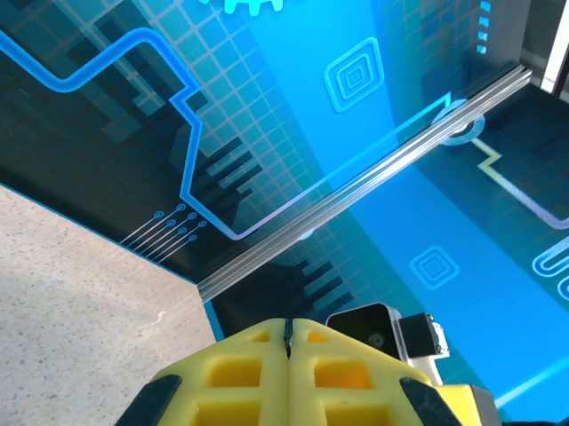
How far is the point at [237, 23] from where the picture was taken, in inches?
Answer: 19.0 inches
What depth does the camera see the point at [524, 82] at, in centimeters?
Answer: 79.6 centimeters
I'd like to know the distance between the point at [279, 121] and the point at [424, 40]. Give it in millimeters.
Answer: 314 millimeters
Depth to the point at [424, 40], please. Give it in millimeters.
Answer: 644 millimeters
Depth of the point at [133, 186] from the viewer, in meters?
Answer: 0.593 meters
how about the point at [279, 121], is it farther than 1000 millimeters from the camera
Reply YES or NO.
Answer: NO
